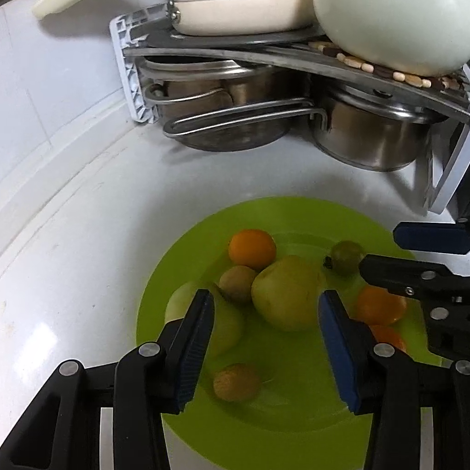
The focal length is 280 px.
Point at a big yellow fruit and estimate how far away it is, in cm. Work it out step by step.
Pixel: (285, 291)
Edge pixels: (279, 328), (296, 255)
Span in pixels = sqrt((296 - 279)^2 + (328 - 255)^2) = 75 px
True span: about 4.6 cm
Depth = focal length * true span / span in pixels = 280 * 4.6 / 75 = 17.2 cm
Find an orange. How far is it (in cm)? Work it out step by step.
Pixel: (249, 247)
Edge pixels: (247, 266), (258, 229)
Span in pixels = sqrt((258 - 247)^2 + (266 - 229)^2) = 39 px
True span: about 2.8 cm
Depth = focal length * true span / span in pixels = 280 * 2.8 / 39 = 20.1 cm
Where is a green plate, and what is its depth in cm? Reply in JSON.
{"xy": [295, 432], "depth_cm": 14.0}
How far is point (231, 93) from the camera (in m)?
0.256
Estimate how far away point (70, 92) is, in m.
0.258
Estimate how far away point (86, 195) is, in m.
0.281
